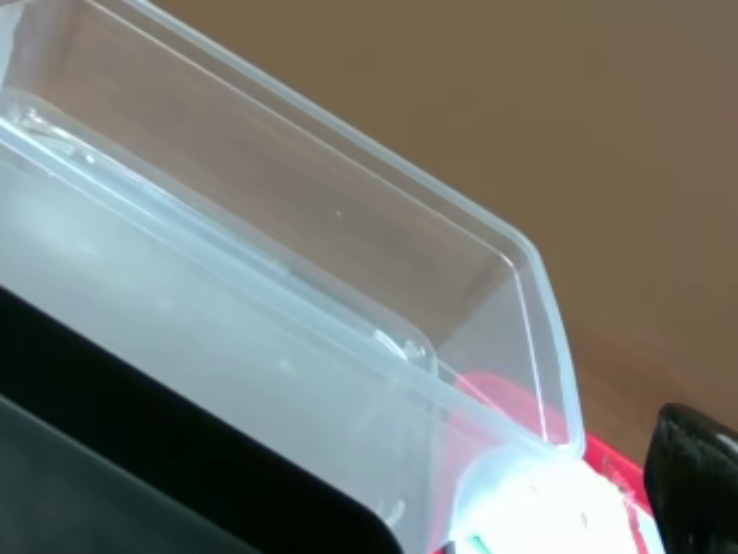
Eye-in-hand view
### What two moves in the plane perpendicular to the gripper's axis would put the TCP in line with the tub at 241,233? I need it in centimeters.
4.2 cm left, 14.7 cm down

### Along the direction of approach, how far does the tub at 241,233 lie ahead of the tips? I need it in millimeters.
316 mm

